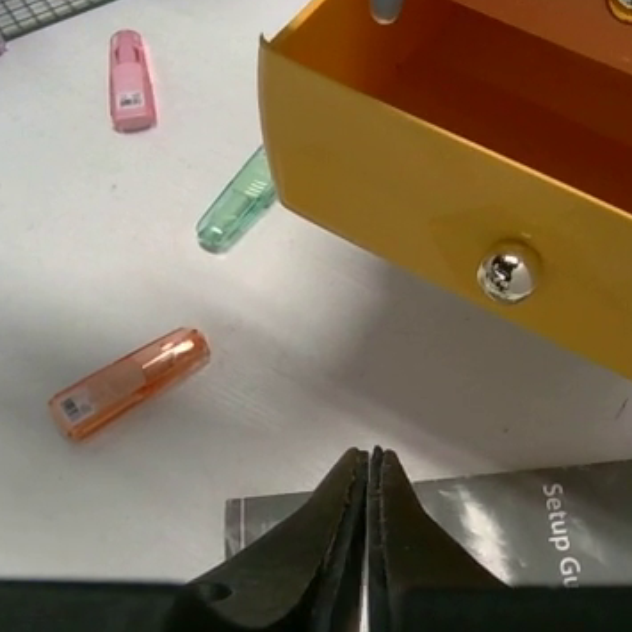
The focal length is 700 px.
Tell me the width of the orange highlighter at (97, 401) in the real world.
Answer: 2.5 cm wide.
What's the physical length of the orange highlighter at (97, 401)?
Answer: About 8.5 cm, I think.
